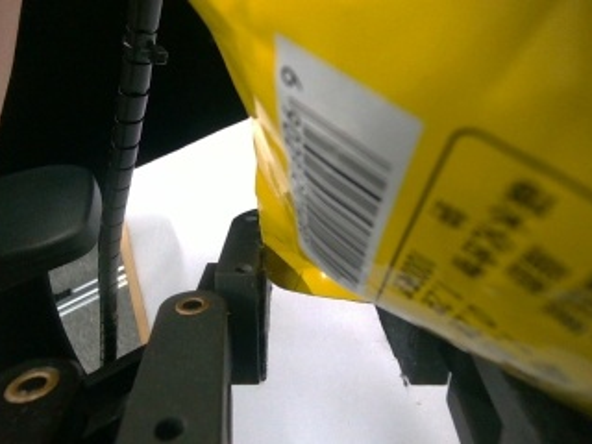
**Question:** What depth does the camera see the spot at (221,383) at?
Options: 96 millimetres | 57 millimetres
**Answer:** 57 millimetres

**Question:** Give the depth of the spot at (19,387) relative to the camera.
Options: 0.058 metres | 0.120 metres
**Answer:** 0.058 metres

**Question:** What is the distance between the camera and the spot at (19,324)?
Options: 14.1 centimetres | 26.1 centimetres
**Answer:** 26.1 centimetres

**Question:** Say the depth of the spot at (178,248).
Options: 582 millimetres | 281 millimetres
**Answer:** 281 millimetres

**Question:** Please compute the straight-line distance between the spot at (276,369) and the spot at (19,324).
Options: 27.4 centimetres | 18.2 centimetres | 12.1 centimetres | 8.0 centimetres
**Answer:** 18.2 centimetres

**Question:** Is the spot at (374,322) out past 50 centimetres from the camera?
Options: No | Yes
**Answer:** No

